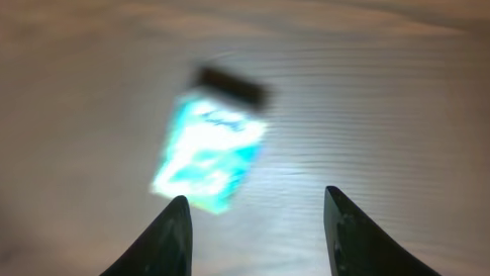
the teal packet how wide Around 0.064 m.
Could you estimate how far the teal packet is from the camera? Around 0.218 m.
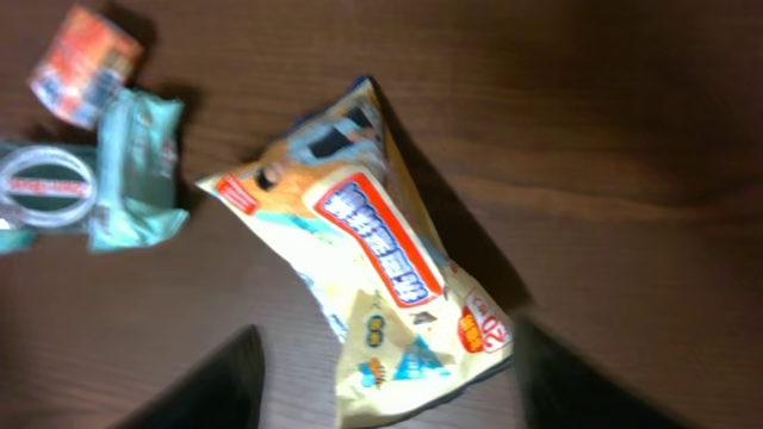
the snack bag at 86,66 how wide Around 0.056 m.
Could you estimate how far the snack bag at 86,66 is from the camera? Around 0.267 m.
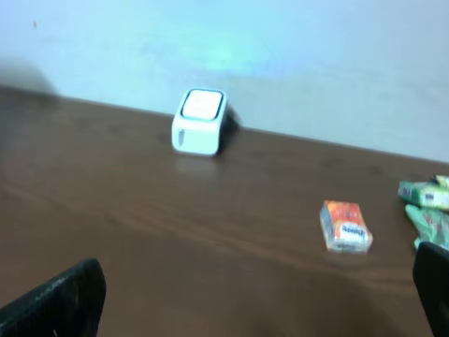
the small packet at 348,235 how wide Around 0.057 m.
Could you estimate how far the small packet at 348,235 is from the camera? Around 0.389 m.
